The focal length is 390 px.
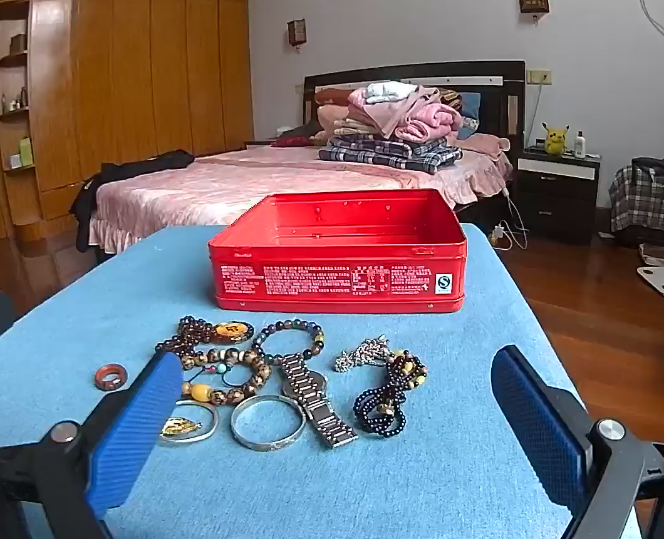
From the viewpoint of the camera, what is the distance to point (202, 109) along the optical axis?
11.120 ft

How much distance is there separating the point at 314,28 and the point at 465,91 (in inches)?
62.56

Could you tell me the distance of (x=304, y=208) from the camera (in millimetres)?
559

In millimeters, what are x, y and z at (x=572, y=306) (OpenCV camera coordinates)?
(927, 159, 1281)

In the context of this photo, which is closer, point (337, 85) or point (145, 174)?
point (145, 174)

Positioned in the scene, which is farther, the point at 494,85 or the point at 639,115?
the point at 494,85

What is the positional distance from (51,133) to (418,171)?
112.20 inches

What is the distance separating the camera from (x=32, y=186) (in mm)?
2456

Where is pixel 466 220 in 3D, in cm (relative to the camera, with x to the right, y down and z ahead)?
(64.1, -22.7, 175.2)

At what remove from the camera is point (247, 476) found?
0.19 m

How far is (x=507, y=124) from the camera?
2.15 metres

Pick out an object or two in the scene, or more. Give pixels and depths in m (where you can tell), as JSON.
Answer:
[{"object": "silver bangle", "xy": [267, 422]}, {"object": "gold pendant", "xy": [183, 426], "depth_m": 0.225}, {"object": "blue table", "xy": [337, 502], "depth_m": 0.175}, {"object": "red-brown ring", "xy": [109, 376]}, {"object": "wooden wardrobe", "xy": [117, 76], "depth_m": 2.645}, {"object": "nightstand", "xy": [555, 182], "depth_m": 1.784}]

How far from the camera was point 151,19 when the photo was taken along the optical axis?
2.68 meters

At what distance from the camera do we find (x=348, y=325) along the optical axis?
1.123 feet

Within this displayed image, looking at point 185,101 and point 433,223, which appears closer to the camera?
point 433,223

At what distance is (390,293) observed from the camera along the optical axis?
1.137ft

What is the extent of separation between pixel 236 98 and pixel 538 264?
331.9cm

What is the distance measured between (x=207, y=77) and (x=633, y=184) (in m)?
3.66
